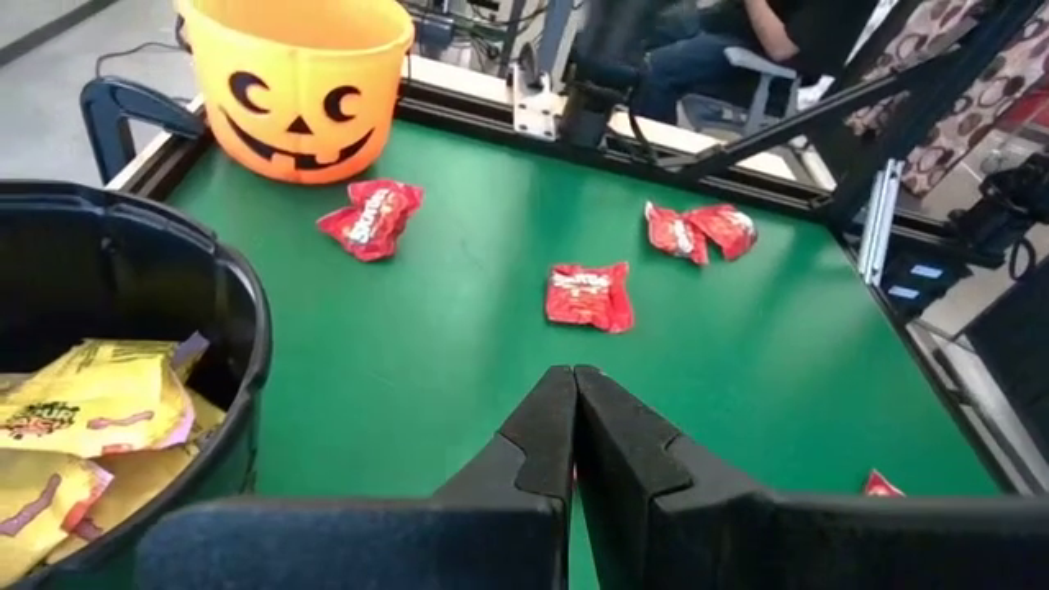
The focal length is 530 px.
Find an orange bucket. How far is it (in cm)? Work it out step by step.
Location: (297, 59)
Opposite edges: (204, 91), (395, 91)
Apparent size = 395 - 204 = 191 px
Actual size: about 14.5 cm
Distance from the camera = focal length * actual size / apparent size = 530 * 14.5 / 191 = 40.2 cm
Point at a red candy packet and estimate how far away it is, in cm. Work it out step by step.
Location: (366, 226)
Opposite edges: (346, 249), (399, 183)
Apparent size = sqrt((399 - 346)^2 + (249 - 183)^2) = 85 px
Actual size: about 7.2 cm
Distance from the camera = focal length * actual size / apparent size = 530 * 7.2 / 85 = 44.9 cm
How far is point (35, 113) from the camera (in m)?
1.71
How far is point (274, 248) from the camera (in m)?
0.41
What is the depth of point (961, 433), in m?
0.49
